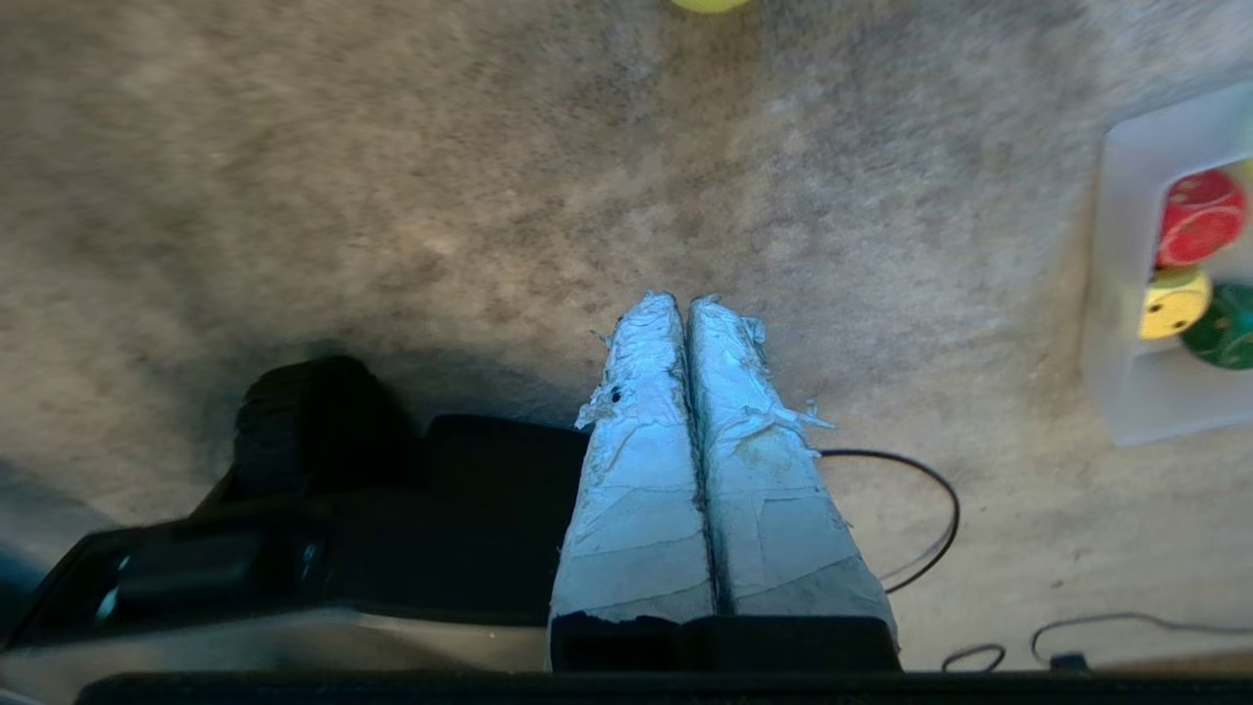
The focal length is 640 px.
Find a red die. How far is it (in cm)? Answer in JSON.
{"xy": [1199, 216], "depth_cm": 40.3}
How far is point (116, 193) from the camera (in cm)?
44.8
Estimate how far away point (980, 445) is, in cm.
65.1
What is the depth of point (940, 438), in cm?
64.3
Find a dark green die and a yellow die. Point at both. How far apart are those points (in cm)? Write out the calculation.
Dark green die: at (1224, 328), depth ≈ 48.3 cm
Yellow die: at (1172, 301), depth ≈ 45.0 cm
Difference in the image plane ≈ 7.0 cm
Depth difference = 48.3 - 45.0 = 3.3 cm
Total distance = sqrt(difference in the image plane^2 + depth difference^2) = sqrt(7.0^2 + 3.3^2) = 7.7 cm
